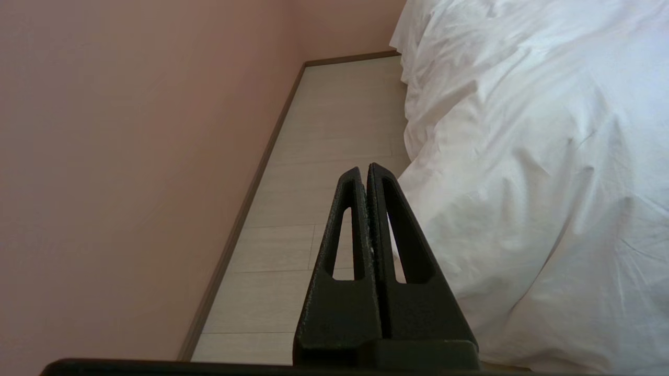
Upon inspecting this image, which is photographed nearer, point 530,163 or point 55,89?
point 530,163

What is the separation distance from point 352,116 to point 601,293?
1503 millimetres

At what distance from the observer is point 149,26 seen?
0.782m

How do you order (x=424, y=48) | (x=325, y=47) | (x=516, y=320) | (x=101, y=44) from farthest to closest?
(x=325, y=47), (x=424, y=48), (x=101, y=44), (x=516, y=320)

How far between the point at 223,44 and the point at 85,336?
3.188ft

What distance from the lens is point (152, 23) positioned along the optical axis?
2.611ft

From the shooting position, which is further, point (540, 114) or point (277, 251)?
point (277, 251)

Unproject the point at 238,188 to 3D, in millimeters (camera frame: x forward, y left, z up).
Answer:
(1209, 349, 14)

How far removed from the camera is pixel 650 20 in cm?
50.7

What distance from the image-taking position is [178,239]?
2.743ft

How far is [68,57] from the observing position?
0.566 metres

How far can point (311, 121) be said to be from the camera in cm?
182.3

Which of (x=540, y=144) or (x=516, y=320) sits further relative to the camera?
(x=516, y=320)

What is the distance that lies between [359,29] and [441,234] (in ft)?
7.614

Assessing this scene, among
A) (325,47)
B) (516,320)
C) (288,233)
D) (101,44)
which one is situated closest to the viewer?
(516,320)

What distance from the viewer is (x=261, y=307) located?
0.916m

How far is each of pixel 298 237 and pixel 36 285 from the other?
0.701 metres

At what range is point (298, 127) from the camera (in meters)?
1.774

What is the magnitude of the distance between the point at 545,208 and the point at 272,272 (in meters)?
0.770

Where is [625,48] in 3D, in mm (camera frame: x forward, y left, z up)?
(447, -384, 192)

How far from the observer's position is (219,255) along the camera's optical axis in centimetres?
103.2

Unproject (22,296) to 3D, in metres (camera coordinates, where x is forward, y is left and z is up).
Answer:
(0.468, 0.439, -0.145)

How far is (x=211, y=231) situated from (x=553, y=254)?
0.862 meters
